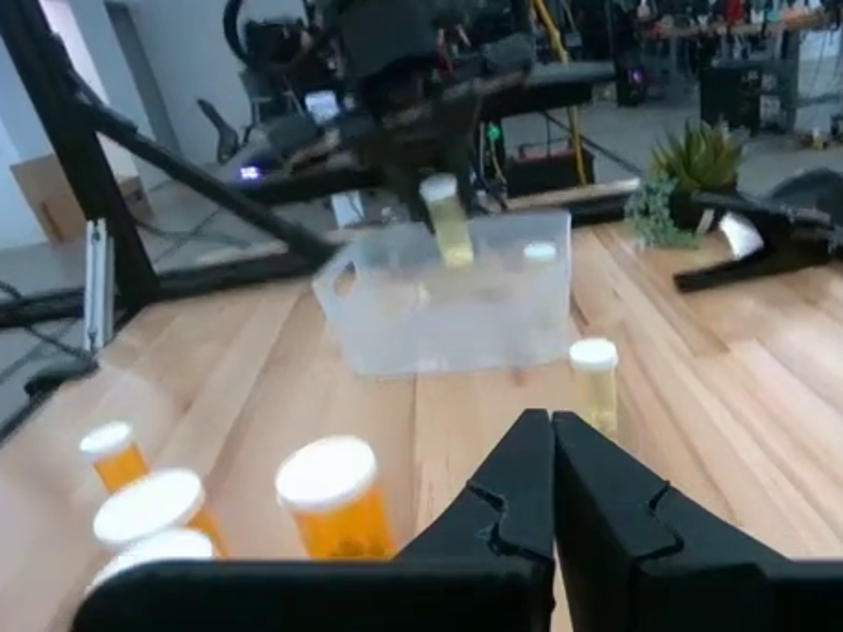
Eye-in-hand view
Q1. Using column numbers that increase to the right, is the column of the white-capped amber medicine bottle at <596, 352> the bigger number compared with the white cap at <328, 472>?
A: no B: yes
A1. B

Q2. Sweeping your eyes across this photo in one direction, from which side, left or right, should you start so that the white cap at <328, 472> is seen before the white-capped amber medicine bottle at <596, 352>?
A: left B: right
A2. A

